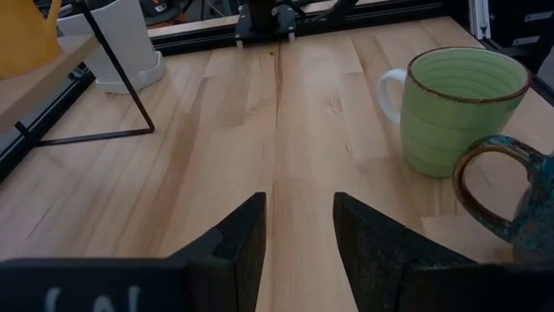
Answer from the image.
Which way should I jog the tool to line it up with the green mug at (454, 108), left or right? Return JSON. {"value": "right"}
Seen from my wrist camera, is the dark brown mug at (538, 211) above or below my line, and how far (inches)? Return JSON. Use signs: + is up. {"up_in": -1.3}
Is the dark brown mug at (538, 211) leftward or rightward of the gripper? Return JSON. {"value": "right"}
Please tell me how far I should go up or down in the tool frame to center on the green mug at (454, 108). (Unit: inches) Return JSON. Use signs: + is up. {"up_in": 0.7}
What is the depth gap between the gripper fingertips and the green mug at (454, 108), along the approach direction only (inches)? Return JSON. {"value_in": 4.6}
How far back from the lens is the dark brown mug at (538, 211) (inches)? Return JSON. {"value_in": 6.7}
